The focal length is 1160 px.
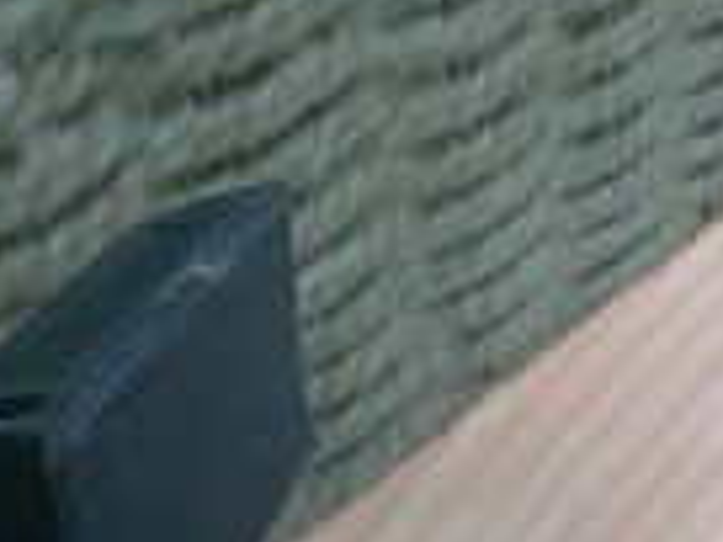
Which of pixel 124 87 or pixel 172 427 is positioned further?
pixel 124 87

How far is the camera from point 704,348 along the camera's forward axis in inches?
7.97

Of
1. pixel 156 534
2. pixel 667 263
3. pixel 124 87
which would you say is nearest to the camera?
pixel 156 534

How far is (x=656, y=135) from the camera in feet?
0.61

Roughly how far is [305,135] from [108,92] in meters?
0.03

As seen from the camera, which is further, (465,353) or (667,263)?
(667,263)

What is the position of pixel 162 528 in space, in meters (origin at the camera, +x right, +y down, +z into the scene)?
(-0.012, 0.016, 0.080)

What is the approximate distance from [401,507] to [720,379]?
0.06 meters

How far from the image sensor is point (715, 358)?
0.20m

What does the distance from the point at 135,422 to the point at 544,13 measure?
3.76 inches

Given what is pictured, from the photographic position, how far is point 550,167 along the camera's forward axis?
173 millimetres

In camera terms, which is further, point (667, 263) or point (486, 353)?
point (667, 263)

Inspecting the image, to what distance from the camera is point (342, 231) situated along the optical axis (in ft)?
0.50

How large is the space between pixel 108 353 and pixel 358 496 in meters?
0.12

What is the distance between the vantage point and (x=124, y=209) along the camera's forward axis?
13.0 centimetres

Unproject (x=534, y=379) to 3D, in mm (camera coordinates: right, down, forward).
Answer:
(30, 19, 202)

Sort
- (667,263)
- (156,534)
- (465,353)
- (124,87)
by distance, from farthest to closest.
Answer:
(667,263)
(465,353)
(124,87)
(156,534)

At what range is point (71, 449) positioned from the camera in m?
0.07

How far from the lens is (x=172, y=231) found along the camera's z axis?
0.09 metres

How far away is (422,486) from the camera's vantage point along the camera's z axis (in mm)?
191

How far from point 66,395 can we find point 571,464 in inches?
5.18

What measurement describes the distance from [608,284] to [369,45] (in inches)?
3.36

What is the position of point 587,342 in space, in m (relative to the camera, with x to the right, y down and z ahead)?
(0.041, 0.013, 0.206)
